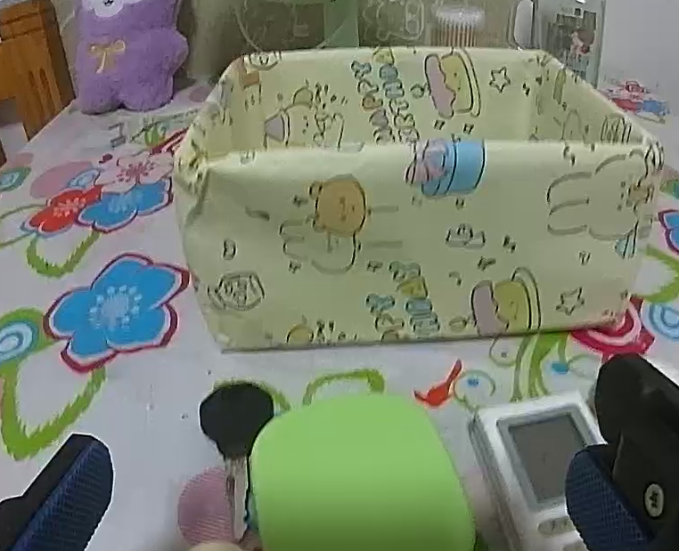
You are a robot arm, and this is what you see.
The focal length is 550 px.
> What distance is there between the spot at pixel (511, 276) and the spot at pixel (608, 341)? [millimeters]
71mm.
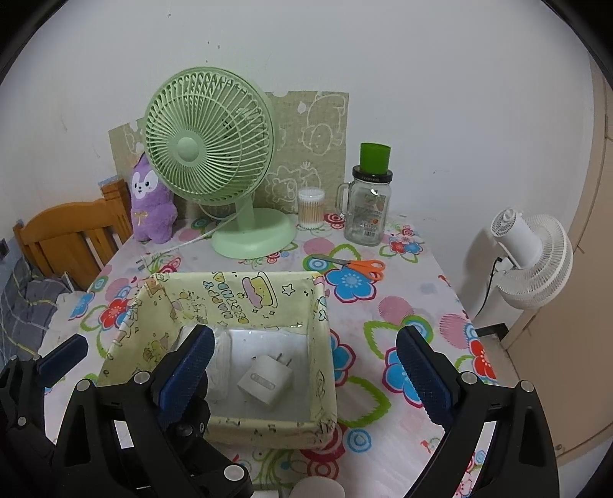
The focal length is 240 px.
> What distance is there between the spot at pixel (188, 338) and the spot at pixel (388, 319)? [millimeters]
272mm.
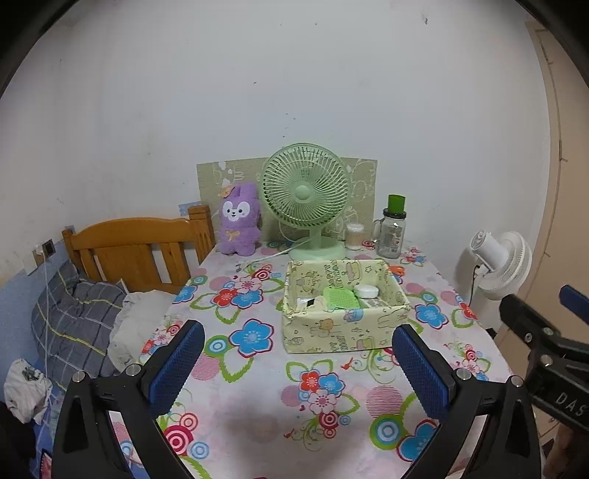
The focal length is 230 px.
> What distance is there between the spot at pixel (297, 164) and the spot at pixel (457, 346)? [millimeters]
511mm.
